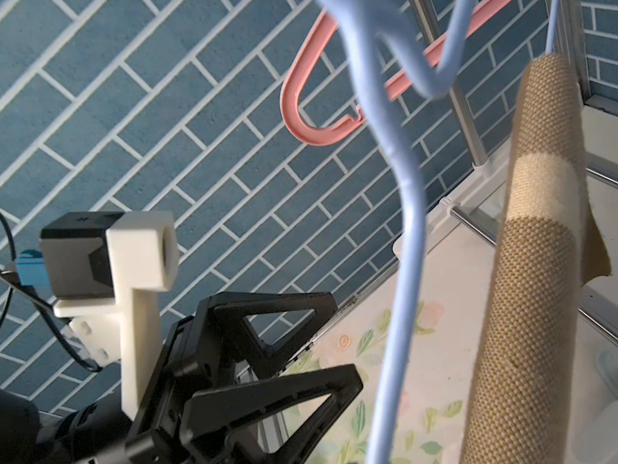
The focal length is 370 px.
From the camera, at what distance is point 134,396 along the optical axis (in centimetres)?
18.3

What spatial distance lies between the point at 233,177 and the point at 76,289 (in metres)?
0.369

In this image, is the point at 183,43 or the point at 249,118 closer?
the point at 183,43

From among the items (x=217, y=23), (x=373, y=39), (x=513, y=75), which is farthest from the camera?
(x=513, y=75)

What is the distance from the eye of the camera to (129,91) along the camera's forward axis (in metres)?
0.453

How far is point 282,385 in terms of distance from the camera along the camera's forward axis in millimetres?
169

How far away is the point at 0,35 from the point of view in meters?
0.402

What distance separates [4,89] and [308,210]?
35.9cm

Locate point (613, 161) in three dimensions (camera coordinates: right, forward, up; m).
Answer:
(0.448, 0.501, 0.096)

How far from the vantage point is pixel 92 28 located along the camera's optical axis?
0.417m

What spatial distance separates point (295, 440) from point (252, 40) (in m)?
0.413

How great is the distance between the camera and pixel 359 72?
0.248 feet

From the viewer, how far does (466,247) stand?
0.576 meters

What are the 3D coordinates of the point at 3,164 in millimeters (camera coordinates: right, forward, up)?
(-323, 456, 64)

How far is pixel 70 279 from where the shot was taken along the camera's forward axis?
179 millimetres

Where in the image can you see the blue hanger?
(409, 264)

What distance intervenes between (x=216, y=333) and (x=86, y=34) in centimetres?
35.1
